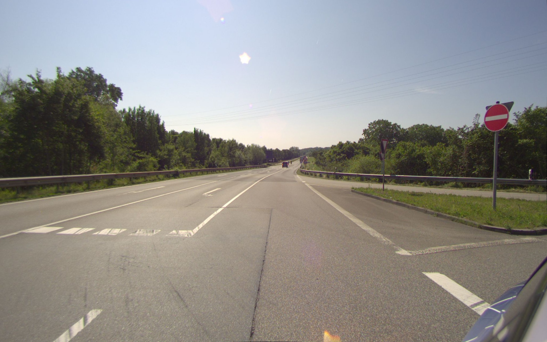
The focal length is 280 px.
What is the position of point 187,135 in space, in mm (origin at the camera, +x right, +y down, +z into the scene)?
(-20115, -7583, 69038)

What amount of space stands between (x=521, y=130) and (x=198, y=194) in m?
24.5

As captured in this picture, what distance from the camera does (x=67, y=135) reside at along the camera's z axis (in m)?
18.9

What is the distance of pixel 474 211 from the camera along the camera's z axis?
8026 millimetres

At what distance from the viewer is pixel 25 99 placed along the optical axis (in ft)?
50.0

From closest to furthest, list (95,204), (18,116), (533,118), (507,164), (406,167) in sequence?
(95,204) < (18,116) < (533,118) < (507,164) < (406,167)

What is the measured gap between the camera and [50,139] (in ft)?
63.5

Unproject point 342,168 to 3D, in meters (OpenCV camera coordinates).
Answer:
(13.36, 0.03, 51.94)

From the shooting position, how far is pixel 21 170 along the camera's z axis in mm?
17908

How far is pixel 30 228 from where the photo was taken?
606 cm

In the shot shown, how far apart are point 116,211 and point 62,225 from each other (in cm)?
203

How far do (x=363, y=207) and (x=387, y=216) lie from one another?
1.70 meters

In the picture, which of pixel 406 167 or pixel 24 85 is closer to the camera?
pixel 24 85

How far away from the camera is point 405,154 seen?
2971 centimetres

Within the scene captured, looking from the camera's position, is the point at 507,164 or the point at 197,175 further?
the point at 197,175

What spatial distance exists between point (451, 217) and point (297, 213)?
167 inches

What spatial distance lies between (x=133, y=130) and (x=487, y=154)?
4918 centimetres

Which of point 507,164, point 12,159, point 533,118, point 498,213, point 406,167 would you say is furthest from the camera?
point 406,167

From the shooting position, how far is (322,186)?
18.2 meters

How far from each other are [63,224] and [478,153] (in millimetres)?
29476

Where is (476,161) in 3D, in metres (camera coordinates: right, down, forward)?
(17.51, -0.48, 23.99)

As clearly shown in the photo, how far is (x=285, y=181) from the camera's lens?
903 inches

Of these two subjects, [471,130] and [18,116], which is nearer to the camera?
[18,116]
